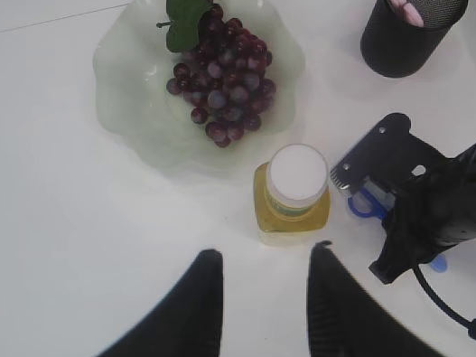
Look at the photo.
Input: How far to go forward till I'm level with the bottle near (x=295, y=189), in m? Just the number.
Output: 0.153
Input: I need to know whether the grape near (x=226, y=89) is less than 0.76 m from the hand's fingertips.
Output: yes
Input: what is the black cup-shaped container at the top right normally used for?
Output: Holding pens or small items
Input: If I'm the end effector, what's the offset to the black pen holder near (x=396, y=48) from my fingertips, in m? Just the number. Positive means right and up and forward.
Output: 0.140, 0.019, 0.375
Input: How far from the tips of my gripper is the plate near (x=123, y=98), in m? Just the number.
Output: 0.399
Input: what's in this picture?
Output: A wrist-camera view of a white table with a bunch of dark grapes in a pale green dish, a white-capped jar or bottle, a black cup-like container and a black device with a cable, with dark gripper fingers at the bottom edge.
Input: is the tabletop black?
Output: No, the tabletop is white.
